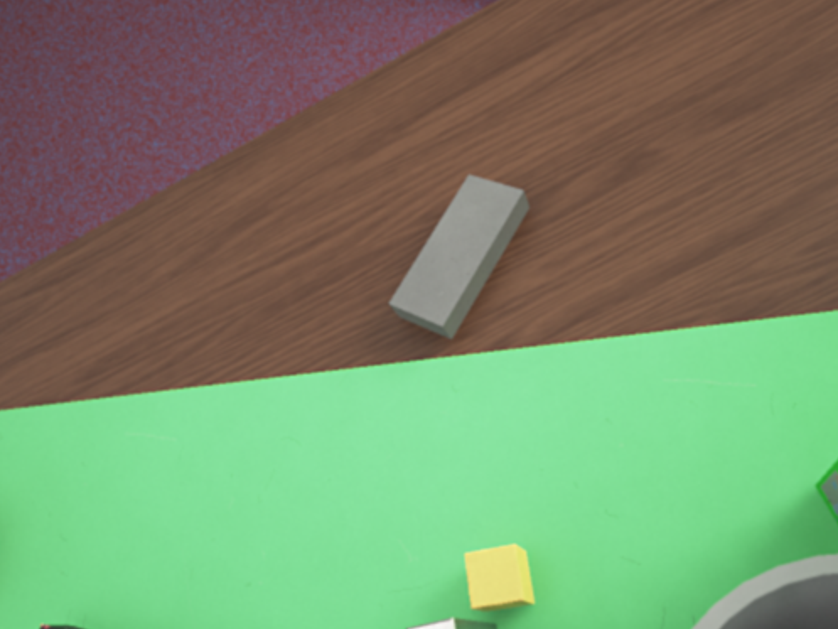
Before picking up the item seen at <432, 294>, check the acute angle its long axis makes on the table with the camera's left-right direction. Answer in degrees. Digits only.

57

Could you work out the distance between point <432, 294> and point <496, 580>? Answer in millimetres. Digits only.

120

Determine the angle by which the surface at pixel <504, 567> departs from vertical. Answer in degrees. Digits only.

90

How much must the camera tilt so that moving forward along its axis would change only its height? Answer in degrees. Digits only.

35

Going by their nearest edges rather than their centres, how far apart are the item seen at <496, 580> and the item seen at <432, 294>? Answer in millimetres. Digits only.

92

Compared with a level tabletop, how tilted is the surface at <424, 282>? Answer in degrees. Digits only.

0

